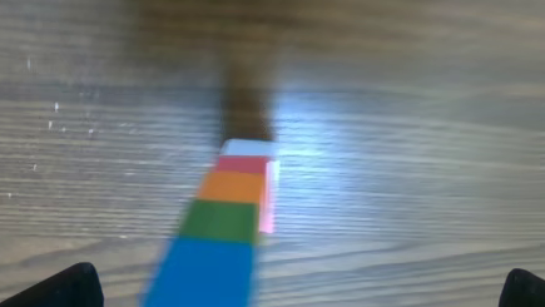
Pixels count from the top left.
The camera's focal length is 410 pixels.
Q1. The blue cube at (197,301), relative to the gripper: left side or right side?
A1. left

